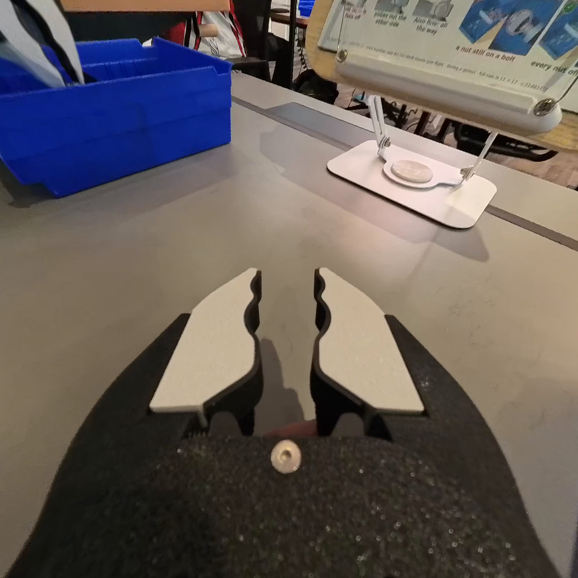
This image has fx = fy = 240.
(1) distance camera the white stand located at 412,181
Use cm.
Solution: 35.7 centimetres
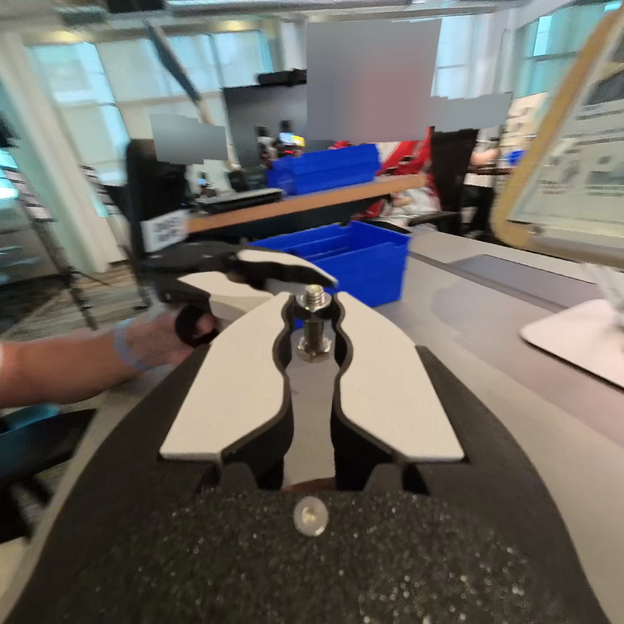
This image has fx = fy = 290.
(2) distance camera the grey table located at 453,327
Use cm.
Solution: 38.0 centimetres
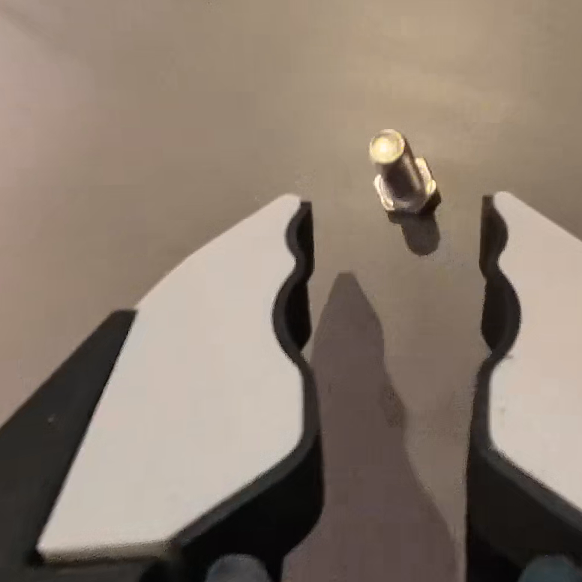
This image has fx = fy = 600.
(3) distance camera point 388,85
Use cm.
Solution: 17.3 centimetres
